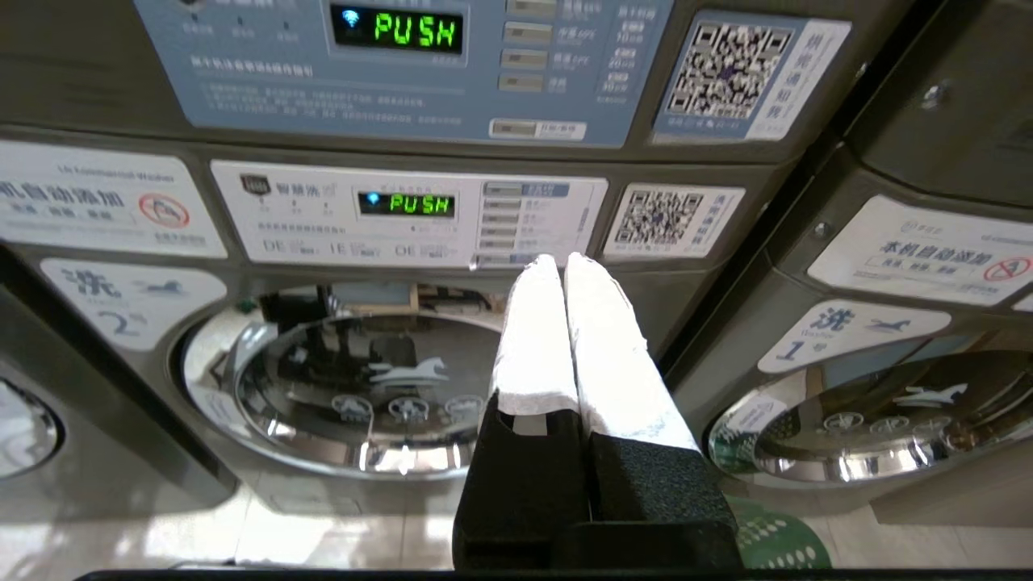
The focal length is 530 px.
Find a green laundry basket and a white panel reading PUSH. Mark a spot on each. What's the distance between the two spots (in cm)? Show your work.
Green laundry basket: at (779, 543), depth: about 99.3 cm
White panel reading PUSH: at (317, 215), depth: about 39.4 cm
Gap across the image: about 83.2 cm
Depth gap = 99.3 - 39.4 = 59.9 cm
Total distance = sqrt(gap across the image^2 + depth gap^2) = sqrt(83.2^2 + 59.9^2) = 102.5 cm
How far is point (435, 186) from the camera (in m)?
0.38
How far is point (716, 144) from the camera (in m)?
0.38
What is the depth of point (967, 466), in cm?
104.3
